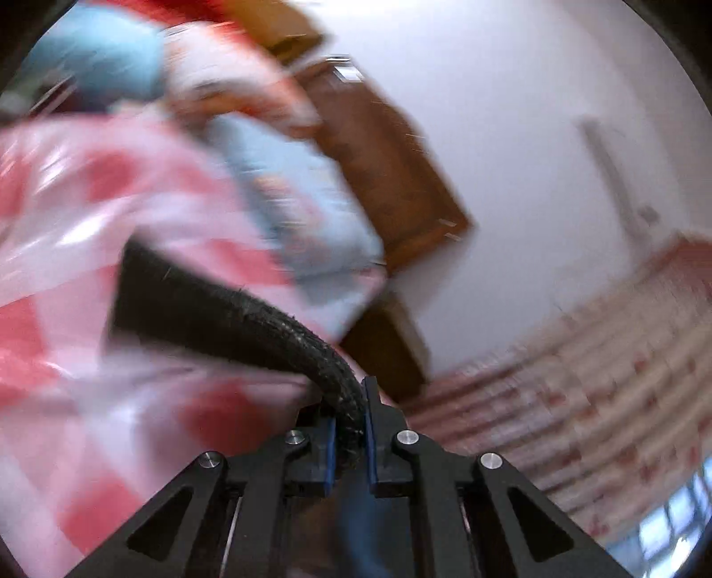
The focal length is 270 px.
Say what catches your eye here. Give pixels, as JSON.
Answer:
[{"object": "sweater", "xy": [223, 311]}]

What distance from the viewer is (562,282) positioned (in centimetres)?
139.3

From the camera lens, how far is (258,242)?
0.325 metres

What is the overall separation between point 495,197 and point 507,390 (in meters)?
1.122

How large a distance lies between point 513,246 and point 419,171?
28.93 inches

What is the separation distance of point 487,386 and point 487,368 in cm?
16.6

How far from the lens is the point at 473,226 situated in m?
1.502

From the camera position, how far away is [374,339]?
4.853 ft

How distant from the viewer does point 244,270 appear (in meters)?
0.255

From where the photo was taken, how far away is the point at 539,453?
0.734 metres

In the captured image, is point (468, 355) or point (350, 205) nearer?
point (350, 205)

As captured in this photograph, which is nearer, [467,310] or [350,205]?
[350,205]

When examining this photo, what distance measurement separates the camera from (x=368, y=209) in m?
1.516

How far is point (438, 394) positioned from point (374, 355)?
0.474 metres

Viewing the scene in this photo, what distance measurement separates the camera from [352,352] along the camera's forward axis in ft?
5.018

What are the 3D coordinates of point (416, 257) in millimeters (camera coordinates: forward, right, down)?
(1560, 380, -294)

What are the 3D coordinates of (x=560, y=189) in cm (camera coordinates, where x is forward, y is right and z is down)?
(125.7, 134.4, -76.1)

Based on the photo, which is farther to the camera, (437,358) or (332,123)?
(437,358)
